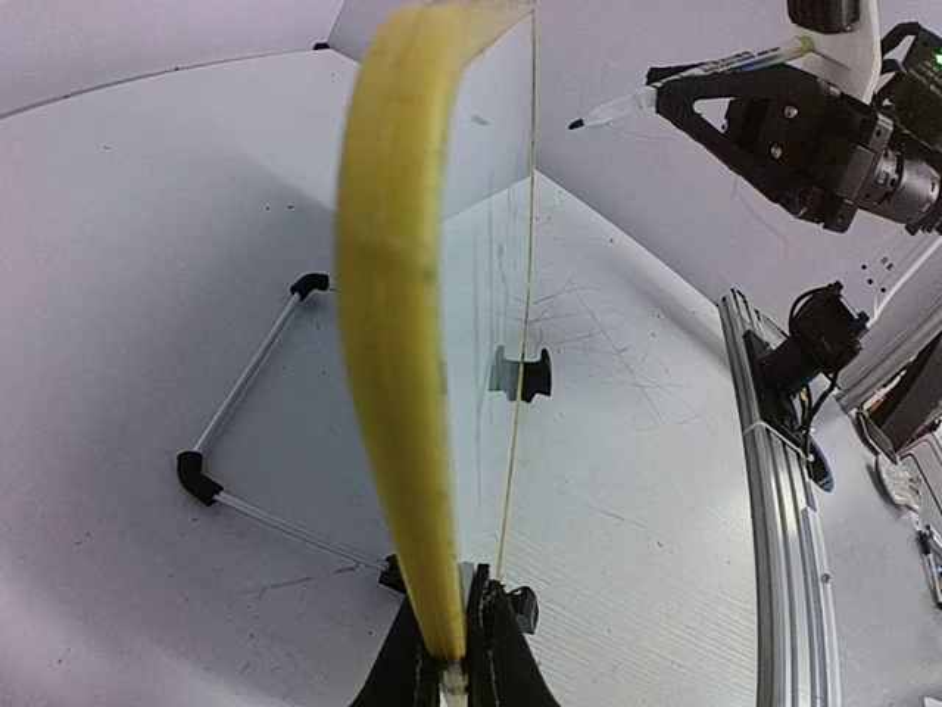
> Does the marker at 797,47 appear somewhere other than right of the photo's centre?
no
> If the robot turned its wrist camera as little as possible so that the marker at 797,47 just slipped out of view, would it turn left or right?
left
